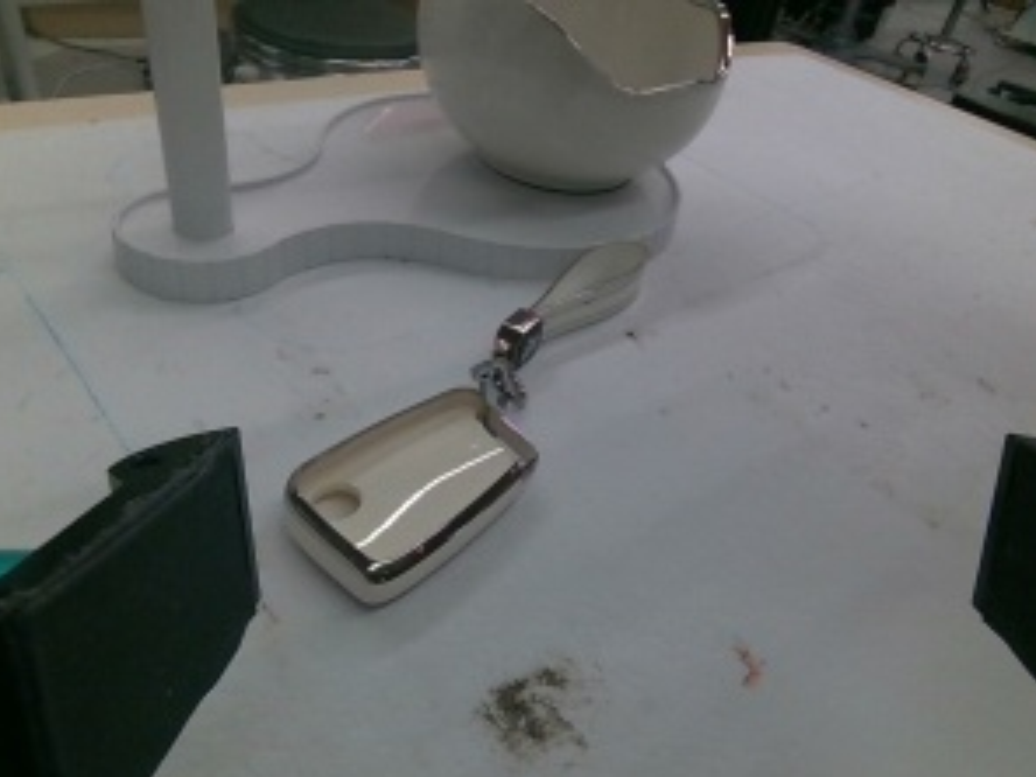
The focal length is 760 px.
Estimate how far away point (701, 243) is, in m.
0.359
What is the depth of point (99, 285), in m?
0.259
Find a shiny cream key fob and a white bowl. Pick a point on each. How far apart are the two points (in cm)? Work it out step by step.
Shiny cream key fob: pixel (411, 484), depth ≈ 19.9 cm
White bowl: pixel (579, 82), depth ≈ 28.5 cm
Difference in the image plane ≈ 15.2 cm
Depth difference = 28.5 - 19.9 = 8.6 cm
Total distance = √(difference in the image plane² + depth difference²) = √(15.2² + 8.6²) = 17.5 cm
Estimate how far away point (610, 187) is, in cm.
34.2
